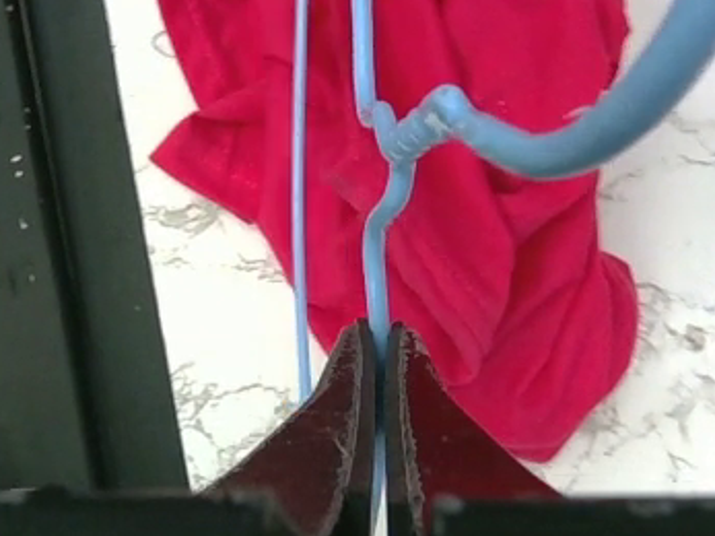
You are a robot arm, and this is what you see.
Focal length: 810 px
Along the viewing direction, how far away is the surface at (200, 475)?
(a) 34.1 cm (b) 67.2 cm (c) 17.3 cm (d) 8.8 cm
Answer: a
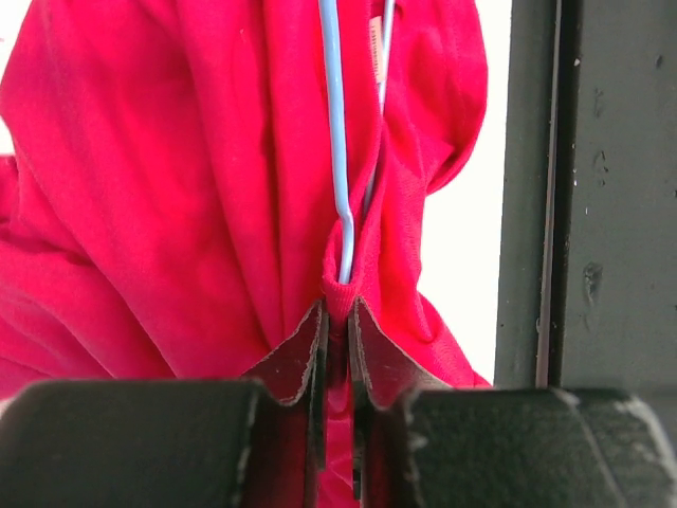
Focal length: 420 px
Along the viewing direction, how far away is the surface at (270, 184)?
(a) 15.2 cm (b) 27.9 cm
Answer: a
